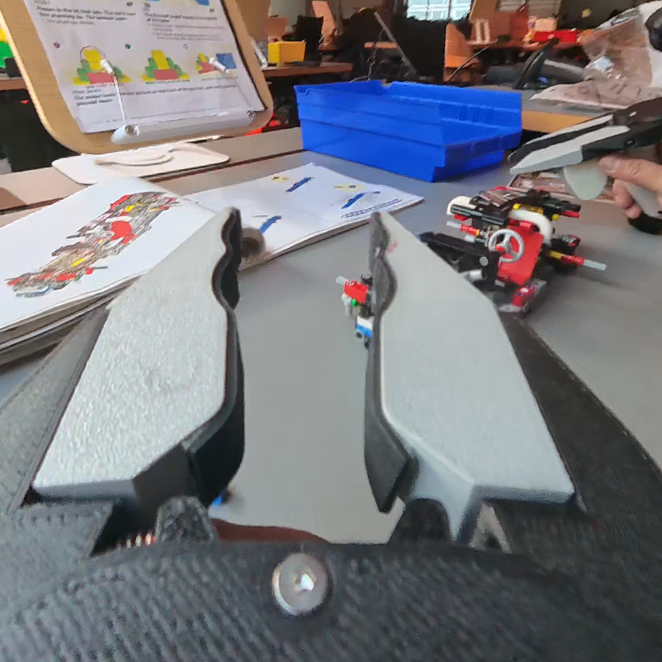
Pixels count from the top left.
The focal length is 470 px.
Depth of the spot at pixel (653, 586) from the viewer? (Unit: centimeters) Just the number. 6
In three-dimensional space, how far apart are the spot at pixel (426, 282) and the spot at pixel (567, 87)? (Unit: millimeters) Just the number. 898
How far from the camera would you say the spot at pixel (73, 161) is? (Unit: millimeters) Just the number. 645
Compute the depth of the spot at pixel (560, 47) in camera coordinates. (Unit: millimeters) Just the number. 3910
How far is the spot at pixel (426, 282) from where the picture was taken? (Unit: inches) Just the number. 4
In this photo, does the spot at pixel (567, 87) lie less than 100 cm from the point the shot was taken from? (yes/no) Yes.
